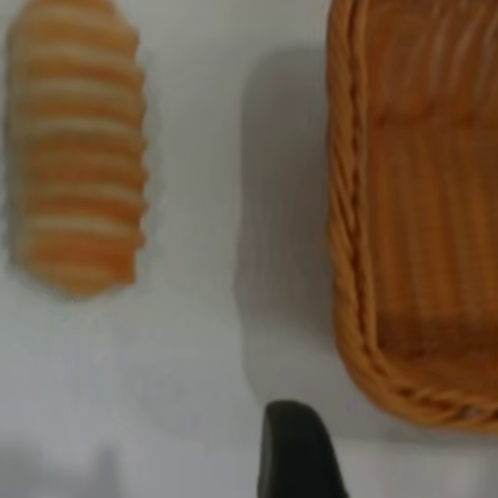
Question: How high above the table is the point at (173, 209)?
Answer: approx. 0 mm

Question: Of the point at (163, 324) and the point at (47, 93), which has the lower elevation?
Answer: the point at (163, 324)

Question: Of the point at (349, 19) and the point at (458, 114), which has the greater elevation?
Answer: the point at (349, 19)

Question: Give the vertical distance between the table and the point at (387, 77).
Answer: approx. 31 mm

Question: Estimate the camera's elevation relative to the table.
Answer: approx. 370 mm

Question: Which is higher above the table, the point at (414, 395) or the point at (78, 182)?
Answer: the point at (414, 395)

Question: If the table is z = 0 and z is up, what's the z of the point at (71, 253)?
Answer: approx. 39 mm

